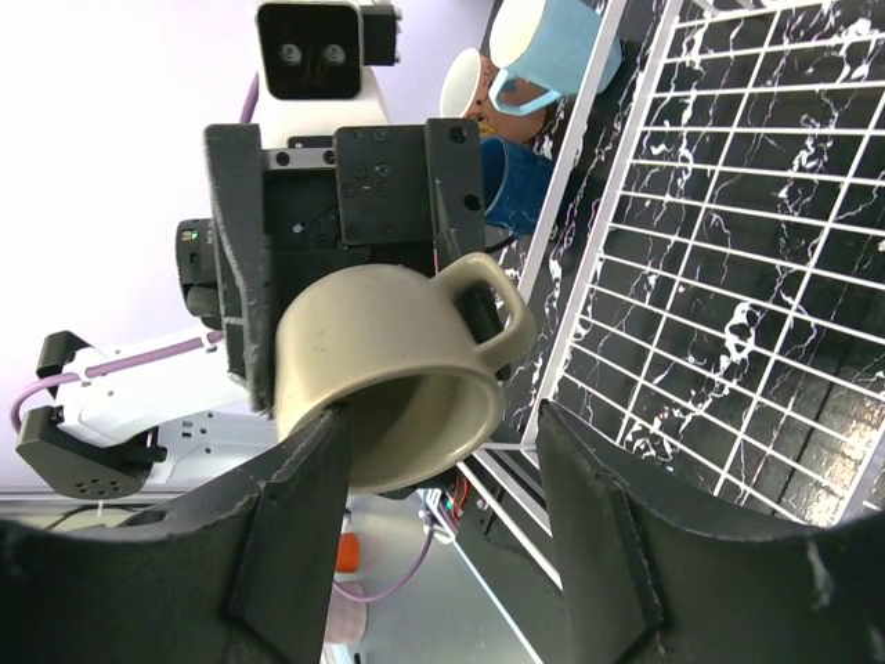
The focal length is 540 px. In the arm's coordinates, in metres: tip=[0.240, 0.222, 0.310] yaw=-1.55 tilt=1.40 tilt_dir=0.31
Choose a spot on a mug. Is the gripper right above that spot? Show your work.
Mug: at (394, 371)
Spot straight below the gripper: (441, 408)
Gap right in the picture ≈ 0.010 m, ignoring height (the point only appears left of the landing spot because of the viewpoint)
Gap up in the picture ≈ 0.005 m
Picture right, in the arm's axes = (cos(yaw), sin(yaw)) = (cos(-1.55), sin(-1.55)) = (0.021, -1.000)
Picture up, in the arm's axes = (-sin(yaw), cos(yaw)) = (1.000, 0.021)
Move = gap right · picture right + gap up · picture up = 0.010 · (0.021, -1.000) + 0.005 · (1.000, 0.021) = (0.005, -0.010) m
Target = tip + move = (0.240, 0.222) + (0.005, -0.010) = (0.245, 0.212) m
Length of the move = √(0.005² + (-0.010)²) = 0.011 m
Lined up (within 0.02 m)? 0.011 < 0.02, so yes
